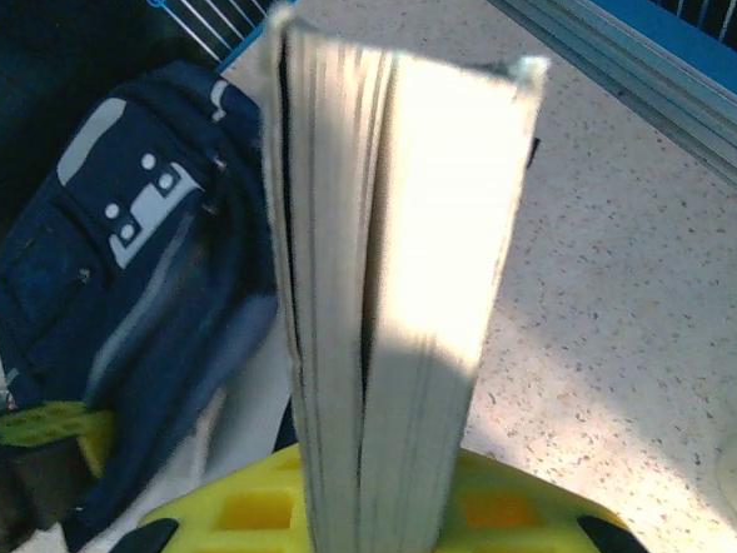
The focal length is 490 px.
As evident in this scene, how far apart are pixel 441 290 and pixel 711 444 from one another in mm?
306

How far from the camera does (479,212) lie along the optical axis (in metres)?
0.047

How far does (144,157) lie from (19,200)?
227 mm

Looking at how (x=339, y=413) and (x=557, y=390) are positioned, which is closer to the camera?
(x=339, y=413)

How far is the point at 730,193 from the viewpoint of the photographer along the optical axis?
306 millimetres

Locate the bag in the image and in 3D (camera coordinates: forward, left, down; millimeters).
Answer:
(129,278), at (417, 205, 2)

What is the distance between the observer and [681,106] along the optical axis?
0.332 meters

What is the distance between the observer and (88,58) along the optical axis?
1.624 feet

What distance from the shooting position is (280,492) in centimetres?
7.1

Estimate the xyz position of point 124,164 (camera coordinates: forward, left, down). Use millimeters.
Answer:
(460, 230, -106)

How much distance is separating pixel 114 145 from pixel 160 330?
0.692 ft

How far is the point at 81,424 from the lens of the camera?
29.7cm

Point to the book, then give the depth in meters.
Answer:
(386, 290), 0.049 meters

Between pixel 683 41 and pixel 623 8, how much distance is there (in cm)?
5.4

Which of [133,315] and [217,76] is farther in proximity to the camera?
[217,76]

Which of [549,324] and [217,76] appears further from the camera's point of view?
[217,76]

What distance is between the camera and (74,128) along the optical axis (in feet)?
1.765

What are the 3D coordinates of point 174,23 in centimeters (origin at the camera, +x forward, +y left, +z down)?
(51.4, 20.4, -26.6)

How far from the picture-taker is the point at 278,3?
1.810ft
